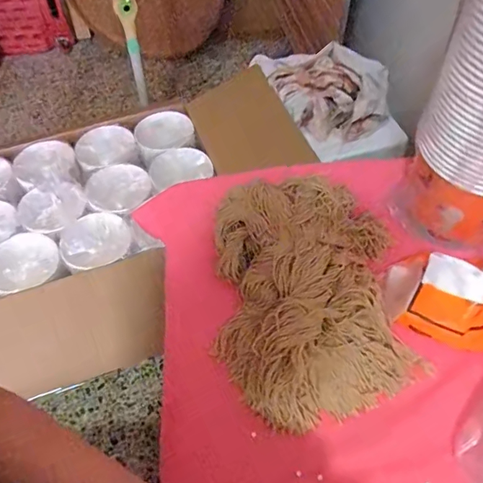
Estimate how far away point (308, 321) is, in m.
0.529
